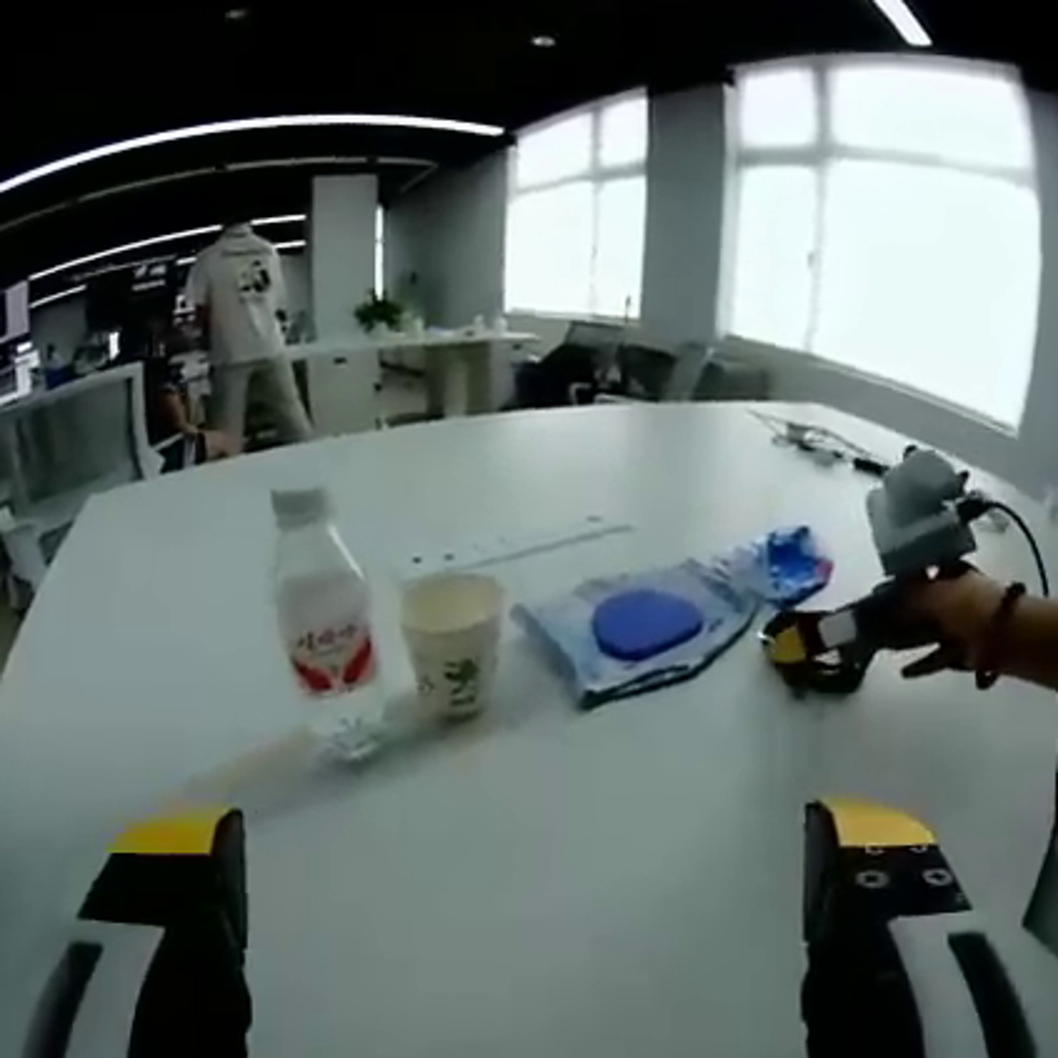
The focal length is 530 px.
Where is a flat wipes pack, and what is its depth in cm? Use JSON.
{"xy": [639, 629], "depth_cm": 42.8}
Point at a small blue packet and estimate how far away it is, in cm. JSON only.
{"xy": [786, 564], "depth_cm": 52.8}
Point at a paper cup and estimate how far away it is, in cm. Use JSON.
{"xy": [456, 639], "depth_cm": 31.2}
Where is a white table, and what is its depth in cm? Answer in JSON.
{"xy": [531, 924], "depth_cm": 22.7}
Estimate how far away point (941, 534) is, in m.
0.248
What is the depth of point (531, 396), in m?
2.690
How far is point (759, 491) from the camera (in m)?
0.775
